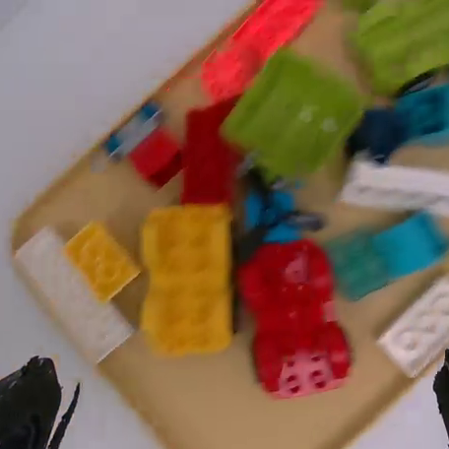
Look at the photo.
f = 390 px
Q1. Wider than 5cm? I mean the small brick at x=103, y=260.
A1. No

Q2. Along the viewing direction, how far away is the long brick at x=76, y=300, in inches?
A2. Approx. 10.6in

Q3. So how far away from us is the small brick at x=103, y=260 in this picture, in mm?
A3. Approx. 262mm

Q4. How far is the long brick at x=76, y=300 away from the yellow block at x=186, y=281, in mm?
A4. Approx. 86mm

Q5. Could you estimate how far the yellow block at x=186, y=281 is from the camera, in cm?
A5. Approx. 24.5cm

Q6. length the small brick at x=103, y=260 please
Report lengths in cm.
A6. Approx. 4.9cm

